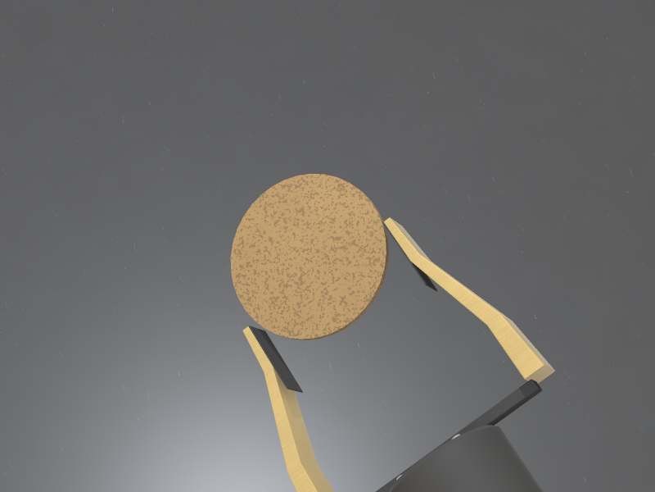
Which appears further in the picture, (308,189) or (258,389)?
(258,389)

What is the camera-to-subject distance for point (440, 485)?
0.61m

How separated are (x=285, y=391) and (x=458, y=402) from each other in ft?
2.77

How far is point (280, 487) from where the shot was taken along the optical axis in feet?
4.73

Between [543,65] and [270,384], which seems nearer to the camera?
[270,384]

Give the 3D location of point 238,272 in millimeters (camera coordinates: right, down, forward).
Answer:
(-49, 15, 704)

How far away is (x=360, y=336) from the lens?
61.19 inches

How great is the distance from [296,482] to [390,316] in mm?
918

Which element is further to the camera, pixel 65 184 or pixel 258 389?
pixel 65 184

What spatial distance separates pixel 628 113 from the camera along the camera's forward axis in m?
1.75

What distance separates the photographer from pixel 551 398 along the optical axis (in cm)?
149.7

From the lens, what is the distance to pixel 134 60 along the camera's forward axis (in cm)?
183.4

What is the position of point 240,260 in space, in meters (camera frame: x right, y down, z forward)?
(-0.048, 0.008, 0.705)

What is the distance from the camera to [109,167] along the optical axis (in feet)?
5.65

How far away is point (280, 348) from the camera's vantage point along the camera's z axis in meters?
1.55

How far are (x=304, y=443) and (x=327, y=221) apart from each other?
118mm

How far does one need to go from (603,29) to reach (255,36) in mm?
500
